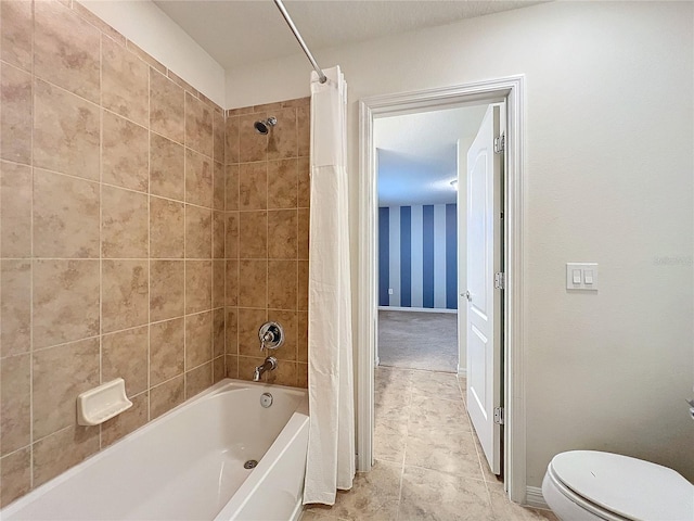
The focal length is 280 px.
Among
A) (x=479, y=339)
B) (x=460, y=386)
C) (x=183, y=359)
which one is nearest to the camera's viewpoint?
(x=183, y=359)

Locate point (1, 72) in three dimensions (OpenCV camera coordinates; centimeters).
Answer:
(-106, -58, 87)

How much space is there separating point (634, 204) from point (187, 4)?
2.31 meters

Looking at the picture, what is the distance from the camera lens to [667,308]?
1.24 meters

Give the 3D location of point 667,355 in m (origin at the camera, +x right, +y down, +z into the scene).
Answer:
(1.41, 0.42, 1.24)

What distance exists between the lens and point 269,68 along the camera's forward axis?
177 cm

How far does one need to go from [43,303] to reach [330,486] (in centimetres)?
142

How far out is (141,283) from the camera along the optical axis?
4.31 feet

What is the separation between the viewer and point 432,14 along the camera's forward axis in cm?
142

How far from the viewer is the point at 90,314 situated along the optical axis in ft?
3.64

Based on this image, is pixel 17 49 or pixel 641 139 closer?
pixel 17 49

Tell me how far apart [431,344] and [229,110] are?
3759 millimetres

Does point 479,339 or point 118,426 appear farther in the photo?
point 479,339

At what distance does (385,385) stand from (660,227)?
2.29 m

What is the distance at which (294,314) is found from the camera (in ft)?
5.66

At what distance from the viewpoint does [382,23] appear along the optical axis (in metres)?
1.47

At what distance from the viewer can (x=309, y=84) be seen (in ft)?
5.59

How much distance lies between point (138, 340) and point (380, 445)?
5.15 ft

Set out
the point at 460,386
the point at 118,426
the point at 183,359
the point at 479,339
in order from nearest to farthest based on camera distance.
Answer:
1. the point at 118,426
2. the point at 183,359
3. the point at 479,339
4. the point at 460,386

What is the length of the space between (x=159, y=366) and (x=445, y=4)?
7.39 feet

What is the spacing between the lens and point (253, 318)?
1.79 m

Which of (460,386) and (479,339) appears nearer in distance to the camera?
(479,339)

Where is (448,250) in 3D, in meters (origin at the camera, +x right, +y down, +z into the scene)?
(2.30, -0.23, 6.39)
